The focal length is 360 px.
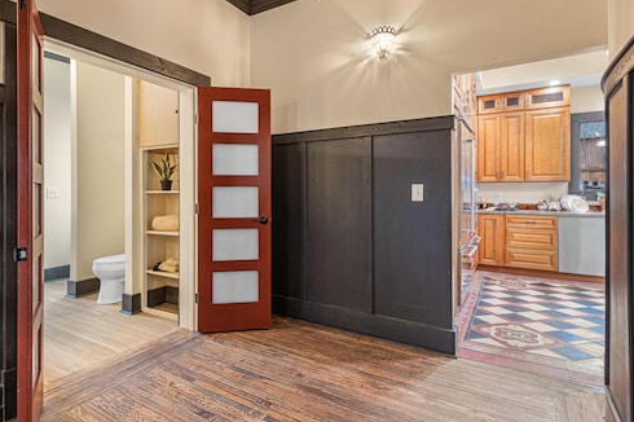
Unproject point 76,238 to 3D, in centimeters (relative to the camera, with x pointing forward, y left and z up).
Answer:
(409, 286, -33)

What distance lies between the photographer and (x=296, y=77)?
3.50 m

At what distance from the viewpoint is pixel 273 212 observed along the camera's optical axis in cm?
370

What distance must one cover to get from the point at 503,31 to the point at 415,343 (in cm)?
246

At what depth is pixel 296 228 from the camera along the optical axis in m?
3.59

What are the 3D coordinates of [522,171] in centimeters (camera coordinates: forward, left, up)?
(615, -332, 67)

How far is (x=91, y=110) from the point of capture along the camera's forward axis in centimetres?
416

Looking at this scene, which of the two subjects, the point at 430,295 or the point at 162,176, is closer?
the point at 430,295

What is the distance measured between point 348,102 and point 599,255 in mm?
4395

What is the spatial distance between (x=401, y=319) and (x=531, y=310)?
6.30 ft

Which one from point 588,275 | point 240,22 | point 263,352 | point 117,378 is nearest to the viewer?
point 117,378

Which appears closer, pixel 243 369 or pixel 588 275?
pixel 243 369

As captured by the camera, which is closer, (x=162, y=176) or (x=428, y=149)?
(x=428, y=149)

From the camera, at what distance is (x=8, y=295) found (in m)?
1.91

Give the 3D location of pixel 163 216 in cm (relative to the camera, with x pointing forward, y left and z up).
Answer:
(381, 168, -6)

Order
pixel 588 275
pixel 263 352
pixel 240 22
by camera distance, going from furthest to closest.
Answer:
pixel 588 275, pixel 240 22, pixel 263 352

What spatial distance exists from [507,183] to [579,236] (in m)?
1.39

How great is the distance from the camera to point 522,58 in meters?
2.61

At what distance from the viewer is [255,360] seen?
272 centimetres

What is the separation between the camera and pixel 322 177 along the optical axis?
3.44 meters

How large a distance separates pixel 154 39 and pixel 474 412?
11.1 feet

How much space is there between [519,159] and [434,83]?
4.03m

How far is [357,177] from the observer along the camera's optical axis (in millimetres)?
3265
